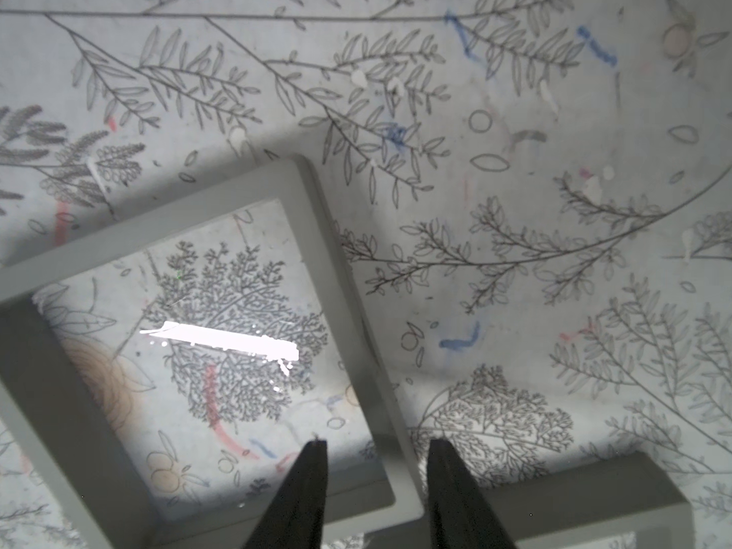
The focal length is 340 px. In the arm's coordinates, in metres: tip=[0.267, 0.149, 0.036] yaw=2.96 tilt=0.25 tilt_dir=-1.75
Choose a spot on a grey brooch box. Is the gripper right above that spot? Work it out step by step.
Grey brooch box: pixel (3, 339)
Going straight down, the gripper lands at: (378, 439)
Error right in the image ≈ -0.112 m
Error up in the image ≈ 0.028 m
Image right, in the arm's axes = (cos(yaw), sin(yaw)) = (cos(2.96), sin(2.96)) = (-0.984, 0.181)
Image up, in the arm's axes = (-sin(yaw), cos(yaw)) = (-0.181, -0.984)
Move = error right * image right + error up * image up = -0.112 * (-0.984, 0.181) + 0.028 * (-0.181, -0.984) = (0.105, -0.048) m
New position = tip + move = (0.267, 0.149) + (0.105, -0.048) = (0.372, 0.101) m
Distance to move = sqrt(0.105^2 + (-0.048)^2) = 0.115 m
Lined up (within 0.02 m)? 0.115 >= 0.02, so no
